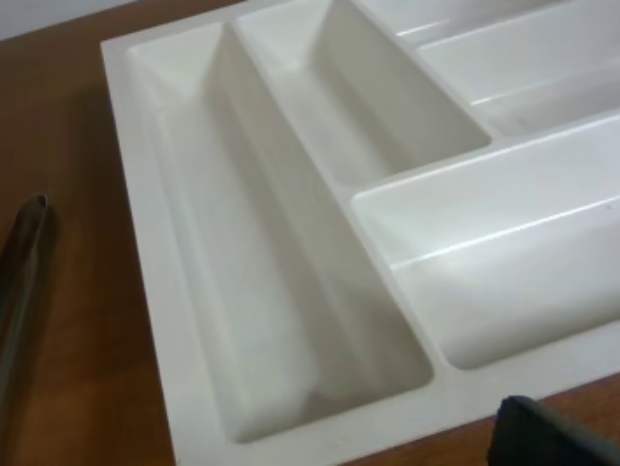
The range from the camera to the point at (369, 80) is 37.7 cm.
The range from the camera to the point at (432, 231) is 28.5 cm.
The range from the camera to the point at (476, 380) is 19.2 cm.
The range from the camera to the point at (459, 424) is 18.2 cm.
